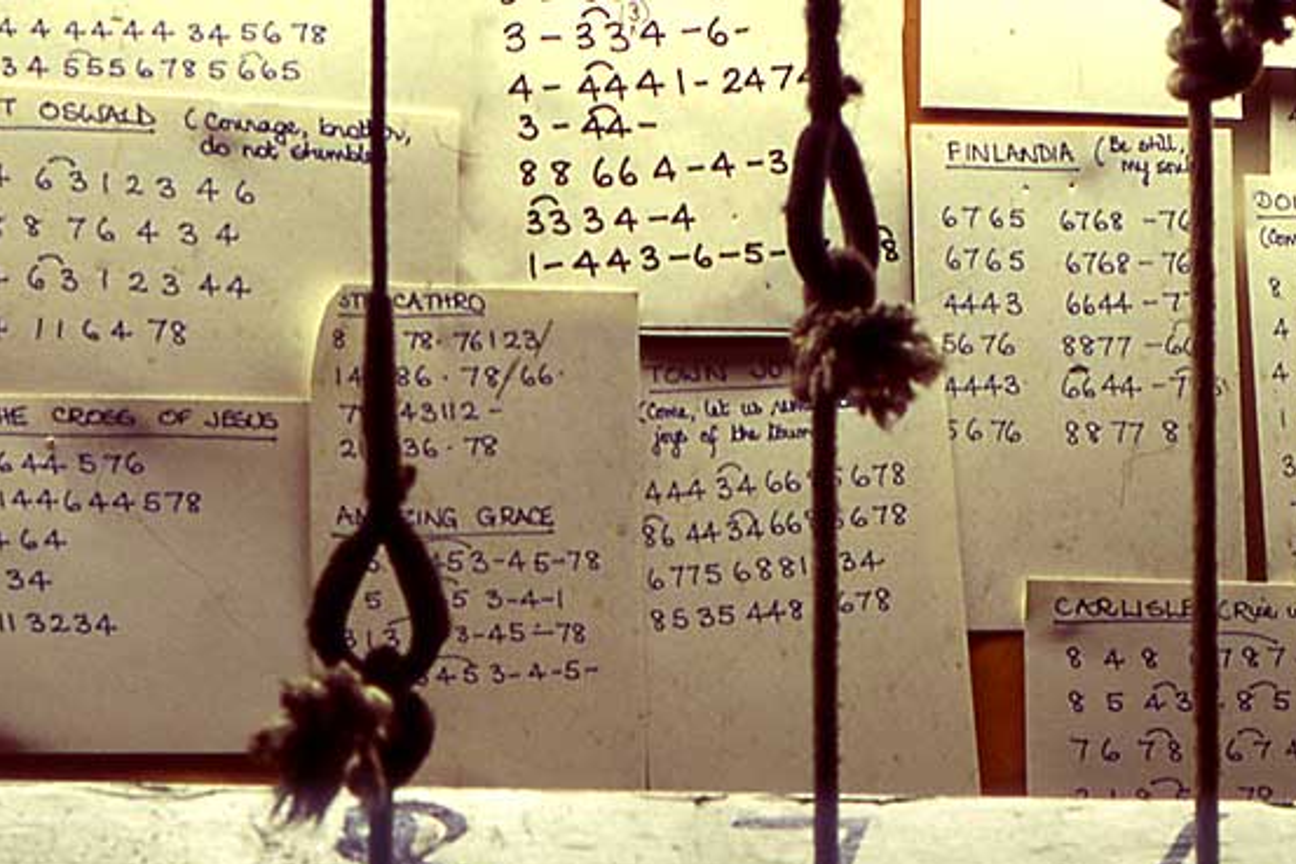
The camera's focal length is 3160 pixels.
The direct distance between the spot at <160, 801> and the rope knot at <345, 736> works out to 10 inches.
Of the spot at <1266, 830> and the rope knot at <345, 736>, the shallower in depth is the rope knot at <345, 736>.
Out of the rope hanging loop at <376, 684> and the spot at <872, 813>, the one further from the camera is the spot at <872, 813>.
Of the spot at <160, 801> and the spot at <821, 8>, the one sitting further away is the spot at <160, 801>.
